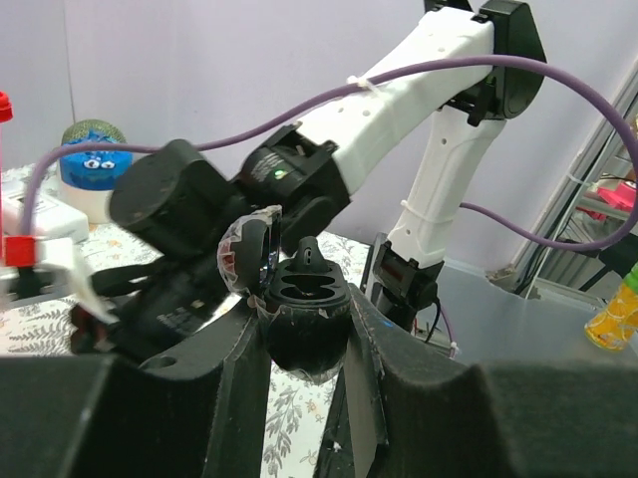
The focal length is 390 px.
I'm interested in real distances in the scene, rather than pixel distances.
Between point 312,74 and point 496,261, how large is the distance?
1.754ft

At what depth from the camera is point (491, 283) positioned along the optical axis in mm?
804

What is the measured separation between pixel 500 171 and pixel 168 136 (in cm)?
69.0

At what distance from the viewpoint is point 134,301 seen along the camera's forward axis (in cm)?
27.3

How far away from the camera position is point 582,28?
0.60 m

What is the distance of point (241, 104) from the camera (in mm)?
785

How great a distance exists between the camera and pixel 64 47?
0.81 metres

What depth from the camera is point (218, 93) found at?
2.578 ft

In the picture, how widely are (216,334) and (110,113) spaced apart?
37.00 inches

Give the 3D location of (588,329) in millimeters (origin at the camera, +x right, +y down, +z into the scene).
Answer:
(509, 159, 708)

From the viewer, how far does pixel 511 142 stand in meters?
0.70

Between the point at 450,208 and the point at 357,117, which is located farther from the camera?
the point at 450,208

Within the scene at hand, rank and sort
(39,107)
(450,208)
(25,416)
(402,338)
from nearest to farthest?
(25,416), (402,338), (450,208), (39,107)

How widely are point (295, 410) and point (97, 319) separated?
0.26 m

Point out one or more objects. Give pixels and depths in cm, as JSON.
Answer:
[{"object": "charging case", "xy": [304, 304], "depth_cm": 10.5}]

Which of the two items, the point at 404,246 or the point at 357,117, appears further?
the point at 404,246

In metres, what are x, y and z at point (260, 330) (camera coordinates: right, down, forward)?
(-0.012, 0.021, 0.094)

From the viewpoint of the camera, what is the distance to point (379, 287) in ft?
1.88
